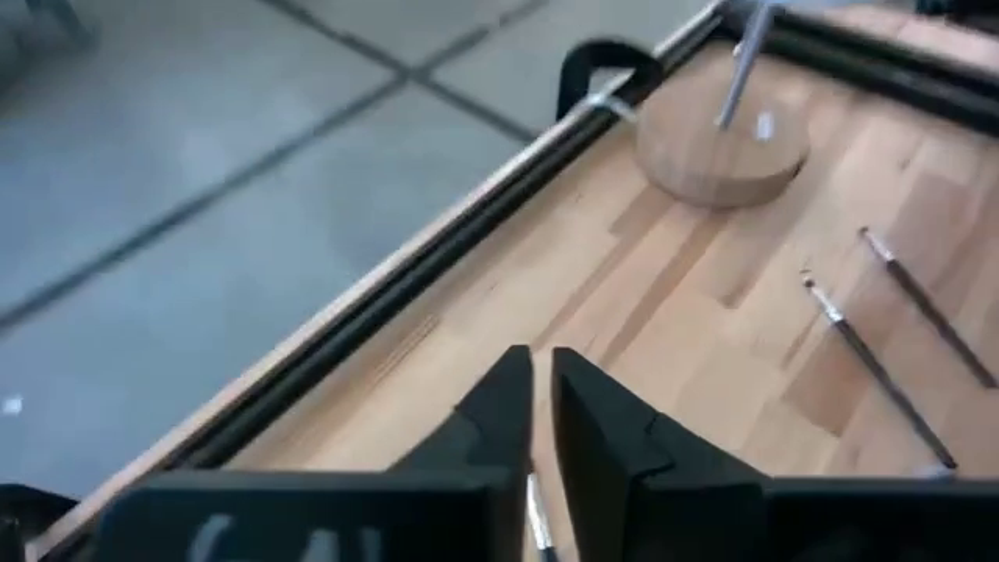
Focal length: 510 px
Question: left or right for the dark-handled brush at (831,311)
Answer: right

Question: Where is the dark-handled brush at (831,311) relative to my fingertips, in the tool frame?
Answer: right 22.2 cm; down 8.4 cm; forward 23.3 cm

